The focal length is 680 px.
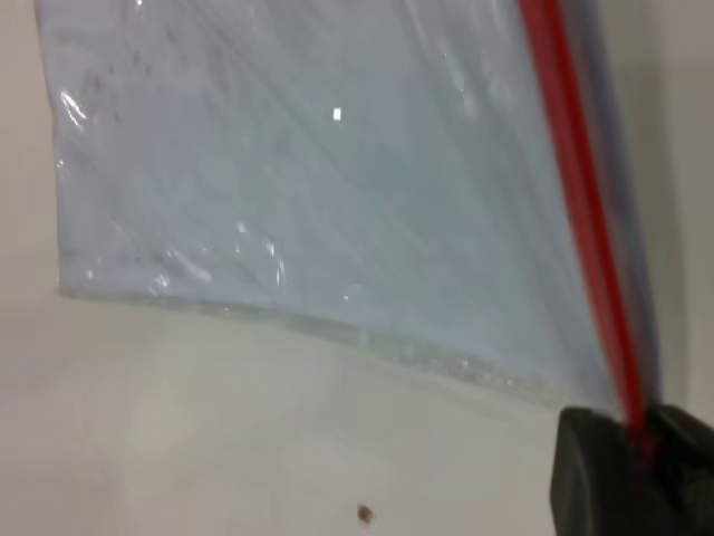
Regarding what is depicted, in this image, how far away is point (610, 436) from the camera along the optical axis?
11.1 cm

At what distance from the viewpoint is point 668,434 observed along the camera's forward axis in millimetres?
112

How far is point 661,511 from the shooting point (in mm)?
89

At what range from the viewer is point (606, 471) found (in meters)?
0.101

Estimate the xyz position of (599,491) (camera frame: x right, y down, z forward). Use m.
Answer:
(0.035, 0.031, 0.098)

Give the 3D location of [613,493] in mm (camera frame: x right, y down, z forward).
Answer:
(36, 30, 95)

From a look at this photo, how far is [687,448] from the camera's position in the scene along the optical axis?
106mm

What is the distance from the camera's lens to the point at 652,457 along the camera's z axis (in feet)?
0.347

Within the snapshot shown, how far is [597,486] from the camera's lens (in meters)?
0.099

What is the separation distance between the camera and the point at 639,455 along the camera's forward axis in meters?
0.105

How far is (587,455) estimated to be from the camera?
0.108 metres

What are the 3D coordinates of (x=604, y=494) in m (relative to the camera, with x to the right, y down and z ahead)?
(0.036, 0.031, 0.096)
